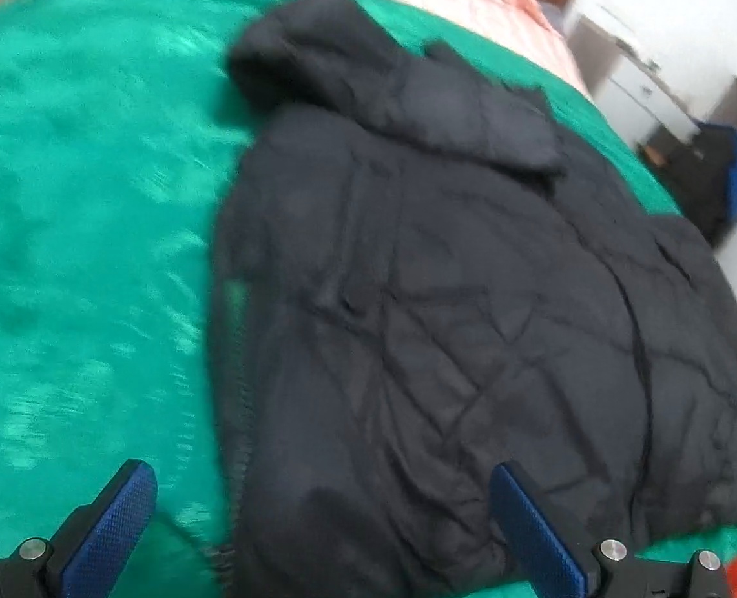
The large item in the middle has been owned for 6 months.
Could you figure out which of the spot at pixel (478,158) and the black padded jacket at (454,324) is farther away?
The spot at pixel (478,158)
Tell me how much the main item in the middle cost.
Can't tell from the photo.
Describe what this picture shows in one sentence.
A black padded jacket lies on a shiny green cover, with the two blue-padded fingers of a gripper at the bottom edge and some furniture in the background.
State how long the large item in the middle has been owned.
6 months
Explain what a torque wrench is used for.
It tightens a bolt or nut to a specific torque.
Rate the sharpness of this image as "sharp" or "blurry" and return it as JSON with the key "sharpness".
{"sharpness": "blurry"}
